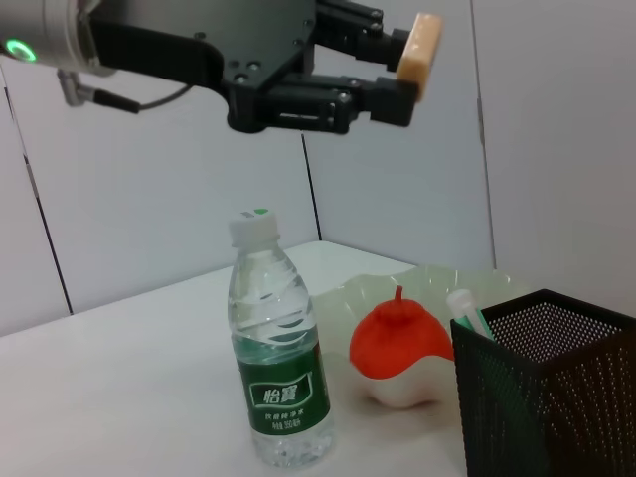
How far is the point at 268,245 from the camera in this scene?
1.296 feet

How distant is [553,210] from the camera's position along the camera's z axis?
1.924 ft

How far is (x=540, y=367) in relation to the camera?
0.941ft

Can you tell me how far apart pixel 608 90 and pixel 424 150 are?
24.8cm

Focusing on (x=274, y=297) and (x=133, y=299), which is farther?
(x=133, y=299)

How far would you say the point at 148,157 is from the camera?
864 millimetres

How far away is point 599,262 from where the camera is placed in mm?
558

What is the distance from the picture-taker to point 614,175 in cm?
52.0

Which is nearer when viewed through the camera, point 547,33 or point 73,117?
point 547,33

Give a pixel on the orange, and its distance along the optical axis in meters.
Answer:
(399, 335), 0.469 meters

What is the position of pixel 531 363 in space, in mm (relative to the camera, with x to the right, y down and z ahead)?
(99, 59, 290)

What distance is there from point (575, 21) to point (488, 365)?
1.106 feet

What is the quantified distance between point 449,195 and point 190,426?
391 mm

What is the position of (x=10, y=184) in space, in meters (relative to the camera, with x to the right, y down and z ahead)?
(-0.407, -0.072, 0.787)

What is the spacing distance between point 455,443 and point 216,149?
0.619m

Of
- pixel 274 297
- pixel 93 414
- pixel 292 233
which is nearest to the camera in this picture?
pixel 274 297

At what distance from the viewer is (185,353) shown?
0.648 metres

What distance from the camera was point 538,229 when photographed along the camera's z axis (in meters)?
0.609

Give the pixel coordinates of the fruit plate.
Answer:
(468, 286)
